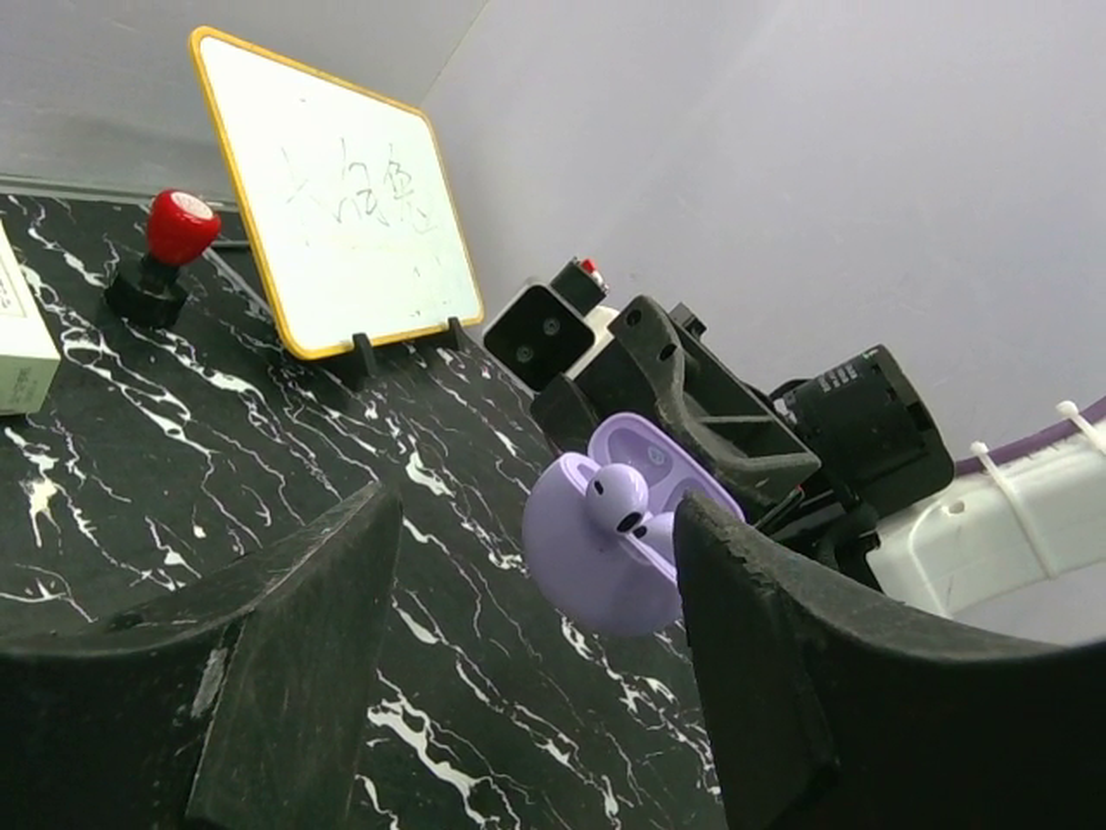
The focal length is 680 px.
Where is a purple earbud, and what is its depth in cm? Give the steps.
Position in the image: (616, 500)
Opposite edges: (616, 464), (616, 531)
Size in pixels = 531 - 464 = 67 px
True size ~ 1.6 cm
Depth = focal length * true size / size in pixels = 680 * 1.6 / 67 = 16.2 cm
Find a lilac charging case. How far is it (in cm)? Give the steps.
Position in the image: (609, 580)
Opposite edges: (555, 604), (691, 459)
Size in pixels = sqrt((691 - 555)**2 + (604 - 459)**2) = 199 px
True size ~ 5.1 cm
Depth = focal length * true size / size in pixels = 680 * 5.1 / 199 = 17.4 cm
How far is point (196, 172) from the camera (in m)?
0.565
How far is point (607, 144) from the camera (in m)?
0.664
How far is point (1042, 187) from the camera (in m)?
0.541
